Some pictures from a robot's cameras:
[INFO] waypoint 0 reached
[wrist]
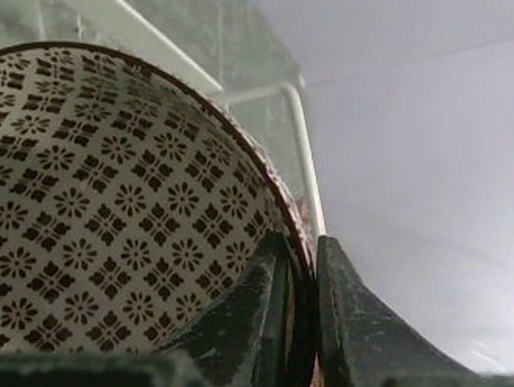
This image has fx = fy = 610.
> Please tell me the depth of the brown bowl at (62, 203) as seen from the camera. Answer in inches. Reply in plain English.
I'd say 7.3 inches.
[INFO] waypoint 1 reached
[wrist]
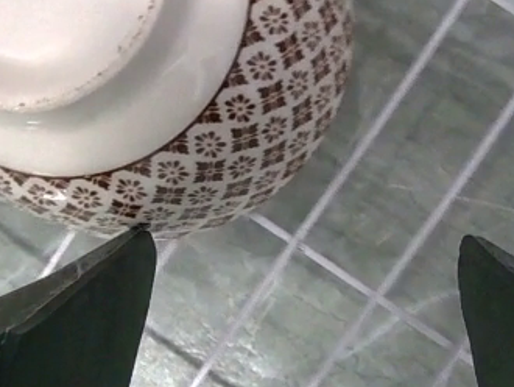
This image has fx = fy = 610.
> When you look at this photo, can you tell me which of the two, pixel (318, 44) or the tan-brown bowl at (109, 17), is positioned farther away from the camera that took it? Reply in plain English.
The more distant is pixel (318, 44).
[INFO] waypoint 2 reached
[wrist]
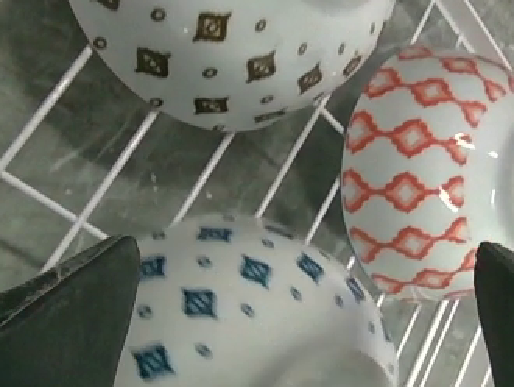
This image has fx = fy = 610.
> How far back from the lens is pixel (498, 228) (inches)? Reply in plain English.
Estimated at 8.8 inches.
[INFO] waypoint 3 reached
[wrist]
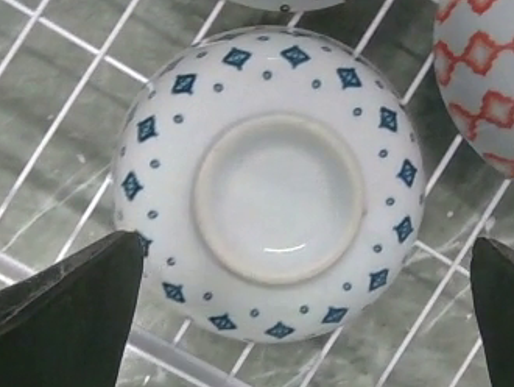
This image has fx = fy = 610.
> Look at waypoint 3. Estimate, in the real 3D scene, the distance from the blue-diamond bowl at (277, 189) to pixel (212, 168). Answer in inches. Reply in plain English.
Close to 0.8 inches.
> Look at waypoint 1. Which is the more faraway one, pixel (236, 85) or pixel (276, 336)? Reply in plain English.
My answer is pixel (276, 336).
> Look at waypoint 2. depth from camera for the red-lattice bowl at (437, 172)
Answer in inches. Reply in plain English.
Estimated at 8.6 inches.
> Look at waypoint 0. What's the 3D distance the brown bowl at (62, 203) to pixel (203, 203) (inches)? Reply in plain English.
About 1.7 inches.
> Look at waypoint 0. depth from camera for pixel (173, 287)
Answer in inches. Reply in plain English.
7.3 inches from the camera.
